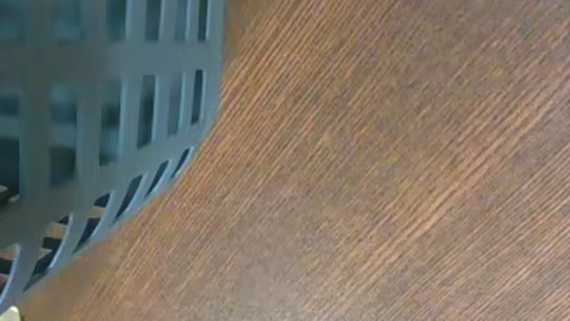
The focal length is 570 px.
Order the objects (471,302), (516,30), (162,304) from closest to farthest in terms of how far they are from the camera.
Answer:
(516,30), (471,302), (162,304)

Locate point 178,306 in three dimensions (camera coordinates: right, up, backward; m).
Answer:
(-0.057, -0.078, -0.297)

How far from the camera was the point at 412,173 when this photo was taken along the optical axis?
24.9cm

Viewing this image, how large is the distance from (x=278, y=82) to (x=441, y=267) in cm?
10.6

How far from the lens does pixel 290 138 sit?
26.3 centimetres

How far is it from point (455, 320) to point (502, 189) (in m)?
0.060

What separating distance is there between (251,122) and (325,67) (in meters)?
0.042

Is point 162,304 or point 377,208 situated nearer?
point 377,208

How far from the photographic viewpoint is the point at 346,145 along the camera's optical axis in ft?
0.839

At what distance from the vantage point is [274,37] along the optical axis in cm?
25.7

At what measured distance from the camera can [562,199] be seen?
0.234 meters

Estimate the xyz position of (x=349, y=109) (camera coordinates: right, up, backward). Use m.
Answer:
(0.026, 0.022, -0.252)

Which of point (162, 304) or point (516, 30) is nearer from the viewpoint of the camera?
point (516, 30)

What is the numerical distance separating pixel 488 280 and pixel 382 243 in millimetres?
44

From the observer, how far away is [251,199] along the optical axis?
0.273 m

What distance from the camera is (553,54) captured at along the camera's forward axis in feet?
0.747

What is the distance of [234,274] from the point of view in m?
0.283

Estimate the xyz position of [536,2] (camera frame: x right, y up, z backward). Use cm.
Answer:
(8.9, 5.6, -22.6)

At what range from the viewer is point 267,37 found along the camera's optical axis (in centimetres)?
25.8

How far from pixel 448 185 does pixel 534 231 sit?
0.117 feet

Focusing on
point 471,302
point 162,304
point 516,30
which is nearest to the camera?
point 516,30

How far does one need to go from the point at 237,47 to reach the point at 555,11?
12.2 centimetres
